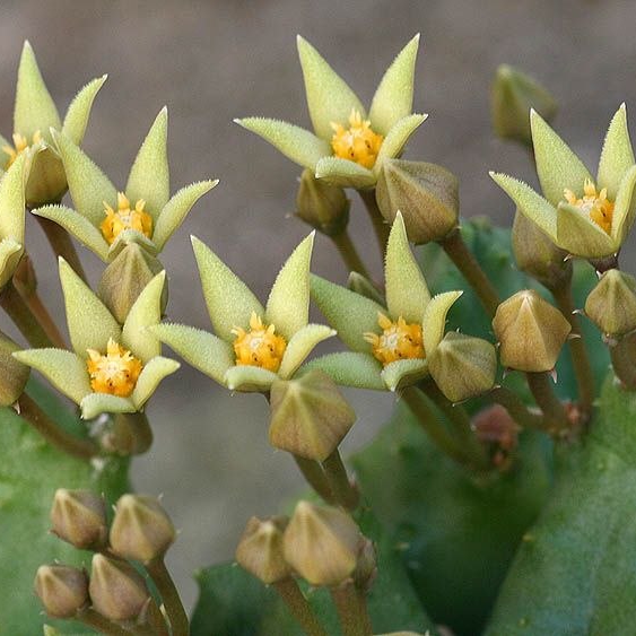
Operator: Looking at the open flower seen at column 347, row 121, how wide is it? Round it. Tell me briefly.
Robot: I'd put it at 2 cm.
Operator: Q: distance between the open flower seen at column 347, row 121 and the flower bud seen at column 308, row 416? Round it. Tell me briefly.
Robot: Approximately 4 cm.
